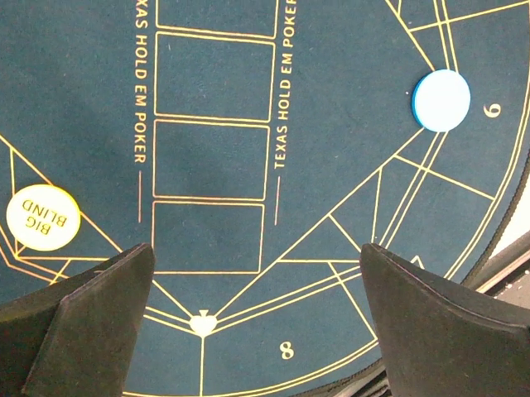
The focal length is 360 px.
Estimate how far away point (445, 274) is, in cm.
33.1
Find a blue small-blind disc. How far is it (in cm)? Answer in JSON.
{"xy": [441, 93], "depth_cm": 29.3}
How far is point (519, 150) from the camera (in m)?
0.32
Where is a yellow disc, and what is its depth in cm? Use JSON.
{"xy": [41, 208], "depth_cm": 26.4}
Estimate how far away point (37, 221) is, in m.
0.27
